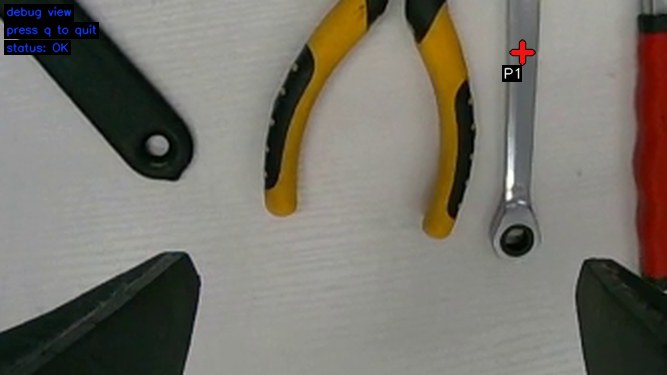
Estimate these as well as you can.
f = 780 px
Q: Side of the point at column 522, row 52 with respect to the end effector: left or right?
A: right
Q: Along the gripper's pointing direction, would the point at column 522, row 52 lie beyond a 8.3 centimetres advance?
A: yes
